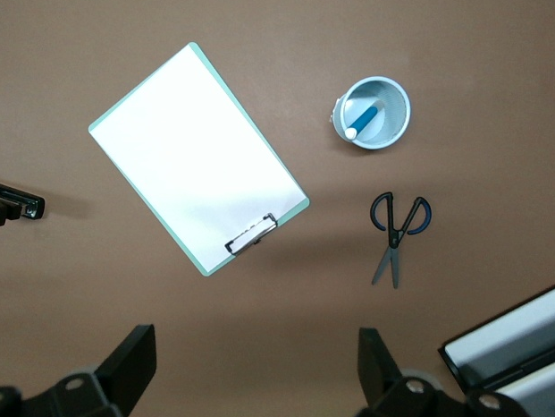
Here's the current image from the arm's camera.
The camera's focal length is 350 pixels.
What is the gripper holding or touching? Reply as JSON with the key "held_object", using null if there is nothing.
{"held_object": null}

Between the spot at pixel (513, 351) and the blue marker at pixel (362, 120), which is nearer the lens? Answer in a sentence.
The blue marker at pixel (362, 120) and the spot at pixel (513, 351) differ in depth, and the closer of them is the blue marker.

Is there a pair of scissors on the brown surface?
Yes, there is.

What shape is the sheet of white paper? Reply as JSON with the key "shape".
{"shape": "rectangle"}

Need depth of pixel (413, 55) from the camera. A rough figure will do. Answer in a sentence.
In camera coordinates, pixel (413, 55) has a depth of 51 cm.

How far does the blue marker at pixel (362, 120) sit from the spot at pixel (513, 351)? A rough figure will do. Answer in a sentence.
A straight line from the spot at pixel (513, 351) to the blue marker at pixel (362, 120) would be 46 cm long.

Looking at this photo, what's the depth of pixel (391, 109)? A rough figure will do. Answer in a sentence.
The depth at pixel (391, 109) is 49 cm.

